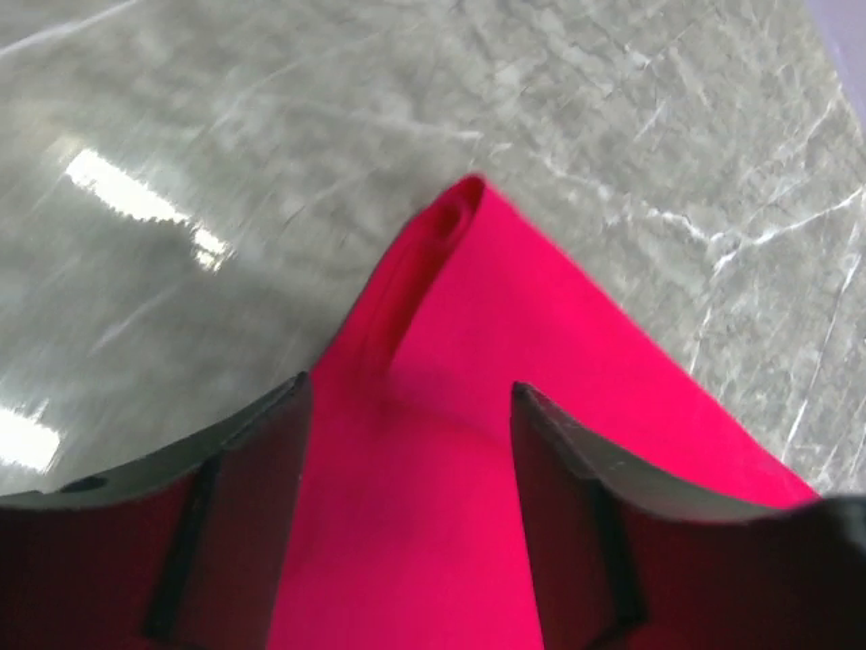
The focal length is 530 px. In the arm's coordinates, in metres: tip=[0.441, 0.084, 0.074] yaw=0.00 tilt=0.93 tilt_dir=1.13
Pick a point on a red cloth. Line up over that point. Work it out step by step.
Red cloth: at (407, 558)
Where the gripper would land: (366, 374)
Offset right in the picture ≈ 0.028 m
Offset up in the picture ≈ -0.083 m
Picture right, in the arm's axes = (cos(yaw), sin(yaw)) = (cos(0.00), sin(0.00)) = (1.000, 0.000)
Picture up, in the arm's axes = (-sin(yaw), cos(yaw)) = (0.000, 1.000)
Move = offset right × picture right + offset up × picture up = 0.028 × (1.000, 0.000) + (-0.083) × (0.000, 1.000) = (0.028, -0.083) m
New position = tip + move = (0.441, 0.084) + (0.028, -0.083) = (0.469, 0.001) m
Distance to move = √(0.028² + (-0.083)²) = 0.088 m
Already lined up (within 0.02 m)? 0.088 ≥ 0.02, so no
